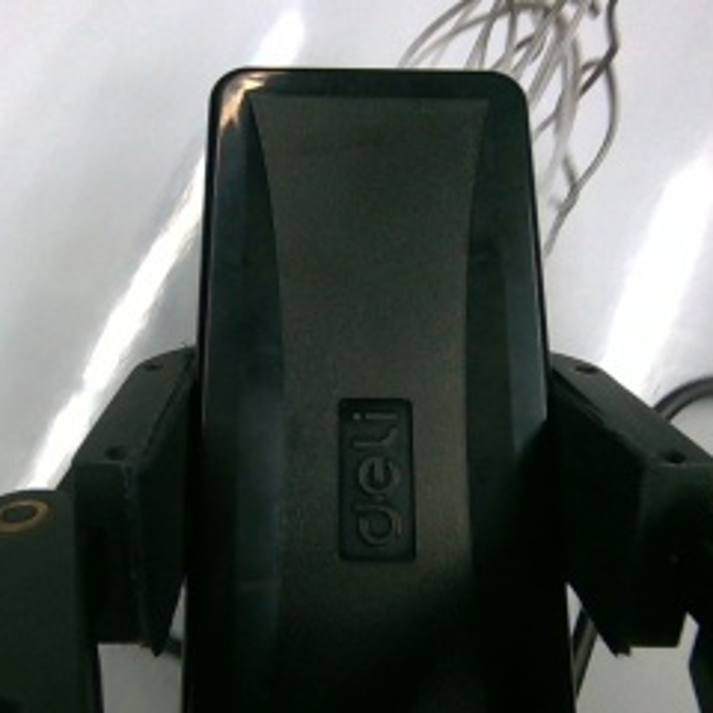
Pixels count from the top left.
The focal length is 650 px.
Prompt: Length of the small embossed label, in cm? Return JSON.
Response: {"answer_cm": 1.9}

